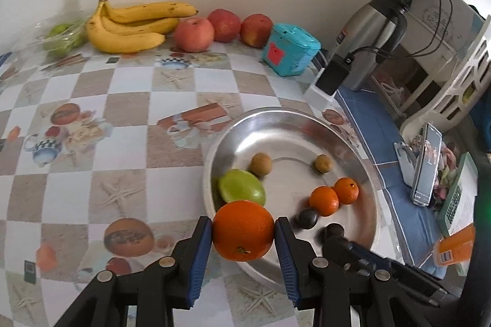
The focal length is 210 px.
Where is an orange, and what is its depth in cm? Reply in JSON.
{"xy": [242, 230], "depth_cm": 11.9}
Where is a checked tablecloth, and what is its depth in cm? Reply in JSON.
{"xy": [122, 150], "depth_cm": 22.2}
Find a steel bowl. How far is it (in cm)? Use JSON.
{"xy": [273, 119], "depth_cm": 27.8}
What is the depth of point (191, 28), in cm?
30.5
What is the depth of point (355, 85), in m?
0.447
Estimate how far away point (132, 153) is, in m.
0.224
